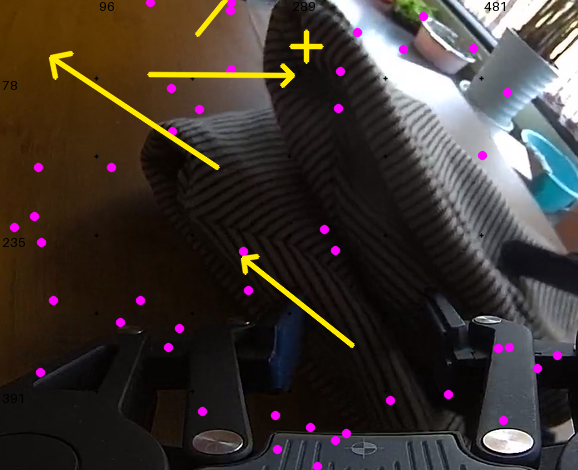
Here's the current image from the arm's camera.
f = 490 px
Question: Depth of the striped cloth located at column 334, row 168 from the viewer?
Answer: Roughly 0.153 metres.

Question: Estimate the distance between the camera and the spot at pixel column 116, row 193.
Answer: Somewhere near 0.206 metres.

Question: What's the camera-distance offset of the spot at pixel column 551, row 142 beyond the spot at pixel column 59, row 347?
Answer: It's 1.815 metres deeper.

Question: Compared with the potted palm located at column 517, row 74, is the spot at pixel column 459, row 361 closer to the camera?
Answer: yes

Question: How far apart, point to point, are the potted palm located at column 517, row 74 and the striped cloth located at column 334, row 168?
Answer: Best guess: 1.996 metres.

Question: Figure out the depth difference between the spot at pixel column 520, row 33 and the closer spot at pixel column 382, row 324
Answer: About 1.687 metres further away.

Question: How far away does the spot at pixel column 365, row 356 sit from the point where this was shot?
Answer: Roughly 0.147 metres.

